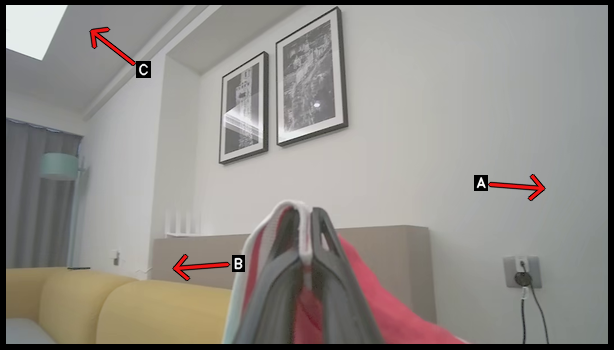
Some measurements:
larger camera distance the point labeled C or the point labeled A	The point labeled C
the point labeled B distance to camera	1.30 m
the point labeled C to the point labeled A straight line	2.72 m
